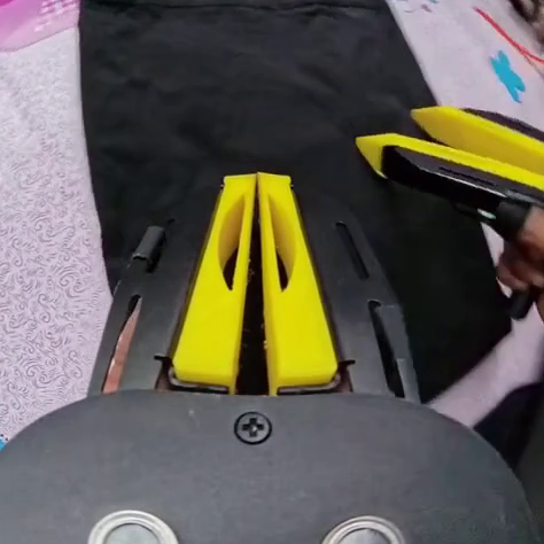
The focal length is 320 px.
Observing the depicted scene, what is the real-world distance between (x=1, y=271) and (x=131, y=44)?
187mm

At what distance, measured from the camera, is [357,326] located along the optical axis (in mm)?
78

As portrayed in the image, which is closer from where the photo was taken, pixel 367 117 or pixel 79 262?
pixel 79 262

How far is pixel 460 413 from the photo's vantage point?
0.266 meters

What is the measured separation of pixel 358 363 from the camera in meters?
0.072

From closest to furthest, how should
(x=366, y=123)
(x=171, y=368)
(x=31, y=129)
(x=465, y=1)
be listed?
(x=171, y=368) → (x=31, y=129) → (x=366, y=123) → (x=465, y=1)

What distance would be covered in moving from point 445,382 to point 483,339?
0.057 meters

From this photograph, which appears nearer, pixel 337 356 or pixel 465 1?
pixel 337 356

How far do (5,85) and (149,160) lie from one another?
0.457 feet

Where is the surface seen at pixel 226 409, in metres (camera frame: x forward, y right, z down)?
(0.058, -0.008, 0.026)

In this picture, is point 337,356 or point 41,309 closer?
point 337,356

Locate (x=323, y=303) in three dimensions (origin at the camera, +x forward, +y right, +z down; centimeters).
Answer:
(8.3, 1.3, 0.8)

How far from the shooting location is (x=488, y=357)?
11.01 inches

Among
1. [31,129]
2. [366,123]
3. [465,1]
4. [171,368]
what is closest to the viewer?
[171,368]

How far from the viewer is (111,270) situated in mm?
185

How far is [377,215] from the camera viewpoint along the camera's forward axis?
232 millimetres

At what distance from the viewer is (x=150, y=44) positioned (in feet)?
0.603

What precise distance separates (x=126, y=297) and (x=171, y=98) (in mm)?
171

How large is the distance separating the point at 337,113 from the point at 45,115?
22.1 cm

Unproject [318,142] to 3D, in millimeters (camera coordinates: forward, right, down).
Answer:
(218, 35, -91)

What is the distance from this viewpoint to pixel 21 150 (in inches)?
6.63

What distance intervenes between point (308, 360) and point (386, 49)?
0.304m

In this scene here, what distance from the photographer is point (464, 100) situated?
0.297 meters
